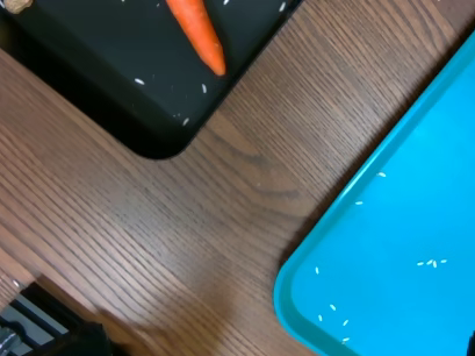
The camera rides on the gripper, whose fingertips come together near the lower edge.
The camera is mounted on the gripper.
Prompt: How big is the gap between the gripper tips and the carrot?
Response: The straight-line distance between the gripper tips and the carrot is 216 mm.

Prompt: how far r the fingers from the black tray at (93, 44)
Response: The black tray lies roughly 259 mm from the fingertips.

